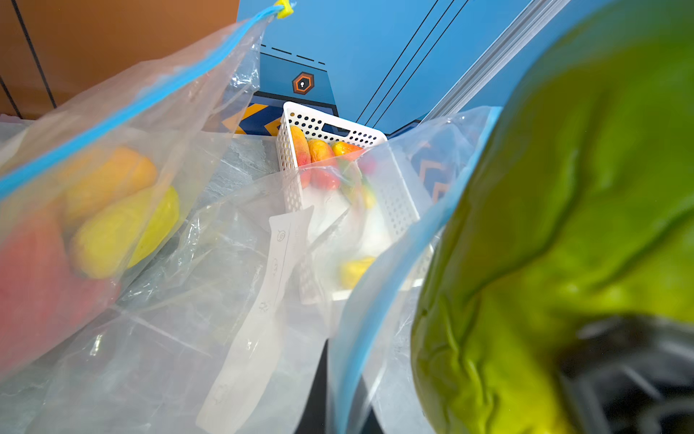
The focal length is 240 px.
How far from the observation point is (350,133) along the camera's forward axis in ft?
1.785

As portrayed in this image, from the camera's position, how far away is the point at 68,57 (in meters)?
0.289

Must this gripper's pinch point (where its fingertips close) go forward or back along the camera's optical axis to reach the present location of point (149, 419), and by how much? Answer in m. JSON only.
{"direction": "forward", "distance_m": 0.141}

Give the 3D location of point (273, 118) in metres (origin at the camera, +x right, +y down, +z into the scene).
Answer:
(-0.137, -0.182, 0.499)

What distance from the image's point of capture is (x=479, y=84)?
638mm

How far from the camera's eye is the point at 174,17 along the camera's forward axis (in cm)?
30.1

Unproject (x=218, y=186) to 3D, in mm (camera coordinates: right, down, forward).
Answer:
(-196, -39, 391)

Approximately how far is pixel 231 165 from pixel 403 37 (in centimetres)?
39.6

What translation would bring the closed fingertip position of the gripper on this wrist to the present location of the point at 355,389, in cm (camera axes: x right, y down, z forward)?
(0.4, -0.4, -2.7)

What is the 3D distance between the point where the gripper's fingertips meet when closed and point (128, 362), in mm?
280

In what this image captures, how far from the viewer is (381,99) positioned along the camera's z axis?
0.594m

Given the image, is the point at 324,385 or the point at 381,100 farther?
the point at 381,100

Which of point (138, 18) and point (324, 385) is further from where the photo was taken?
point (138, 18)

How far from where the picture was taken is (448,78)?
630 millimetres

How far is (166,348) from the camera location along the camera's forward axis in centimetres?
26.7

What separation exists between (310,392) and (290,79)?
473 millimetres

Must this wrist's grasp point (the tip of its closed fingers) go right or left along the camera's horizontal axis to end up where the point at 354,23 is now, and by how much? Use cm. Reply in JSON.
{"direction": "right", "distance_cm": 2.5}

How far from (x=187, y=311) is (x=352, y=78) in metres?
0.475

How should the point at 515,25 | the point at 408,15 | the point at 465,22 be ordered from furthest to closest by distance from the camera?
the point at 515,25
the point at 465,22
the point at 408,15

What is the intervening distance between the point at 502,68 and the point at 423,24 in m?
0.280

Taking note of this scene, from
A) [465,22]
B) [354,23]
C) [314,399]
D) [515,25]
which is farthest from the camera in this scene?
[515,25]

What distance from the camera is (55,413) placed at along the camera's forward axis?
0.692ft

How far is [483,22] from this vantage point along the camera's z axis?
52.1 centimetres

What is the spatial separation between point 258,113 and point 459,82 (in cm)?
53.3

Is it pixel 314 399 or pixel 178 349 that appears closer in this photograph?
pixel 314 399

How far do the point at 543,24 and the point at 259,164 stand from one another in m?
0.677

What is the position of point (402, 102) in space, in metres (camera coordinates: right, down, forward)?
(0.164, -0.272, 0.638)
